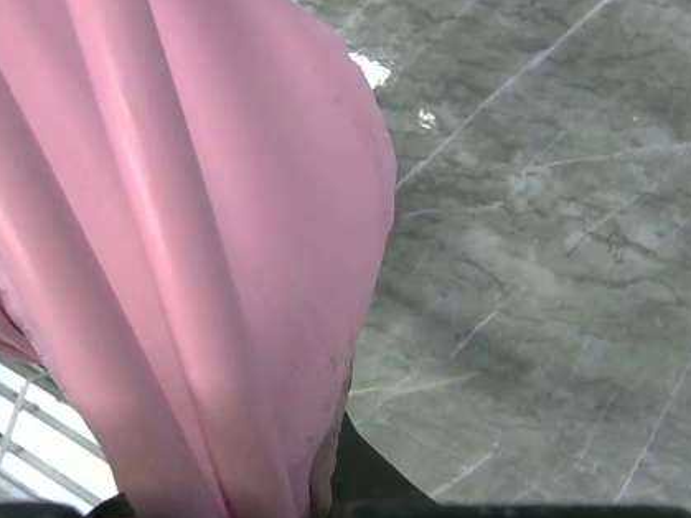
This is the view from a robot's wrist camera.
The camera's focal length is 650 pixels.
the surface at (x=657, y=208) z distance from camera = 11.5 inches
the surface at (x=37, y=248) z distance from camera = 2.2 inches
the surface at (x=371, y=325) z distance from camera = 12.7 inches
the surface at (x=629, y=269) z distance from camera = 11.6 inches
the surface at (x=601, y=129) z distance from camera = 11.7 inches
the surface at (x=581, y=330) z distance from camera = 11.8 inches
